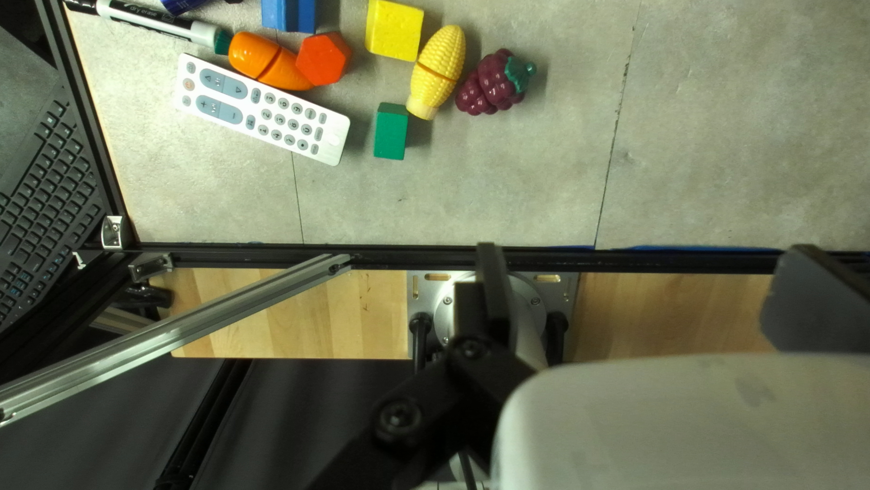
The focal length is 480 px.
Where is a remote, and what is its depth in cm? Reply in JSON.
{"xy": [219, 95], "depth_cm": 41.7}
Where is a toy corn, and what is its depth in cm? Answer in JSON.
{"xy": [436, 74], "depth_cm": 39.2}
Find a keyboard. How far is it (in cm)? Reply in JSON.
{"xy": [52, 213], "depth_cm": 49.1}
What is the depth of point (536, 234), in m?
0.505
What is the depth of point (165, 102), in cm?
44.1
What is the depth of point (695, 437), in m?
0.068
